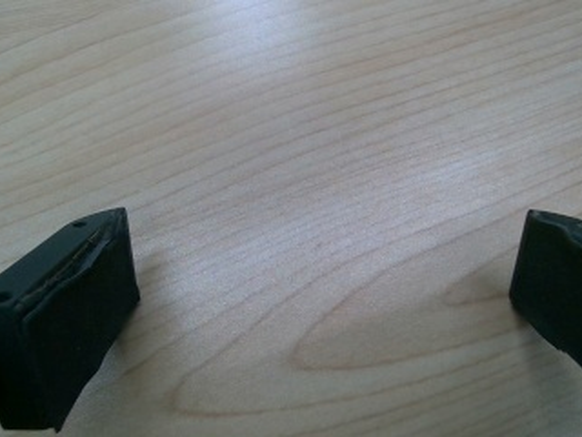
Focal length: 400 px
**Question:** How far is point column 153, row 352 located from point column 397, row 155? Give it in centimeters. Digits only.
**Answer:** 8.3

**Question:** Next: point column 542, row 350 or point column 397, row 155, which is closer to the camera?
**Answer:** point column 542, row 350

**Question:** For this image, determine the depth of point column 311, row 368. Give it in centimeters. Digits only.
**Answer:** 9.0

**Question:** From this vantage point, how far off is point column 153, row 352? Give it in centimeters. Digits only.
**Answer:** 9.1

**Question:** Camera distance of point column 2, row 166? Give it in centimeters. Digits only.
**Answer:** 11.1

**Question:** Find the depth of point column 199, row 299. Give it in centimeters. Digits only.
**Answer:** 9.6

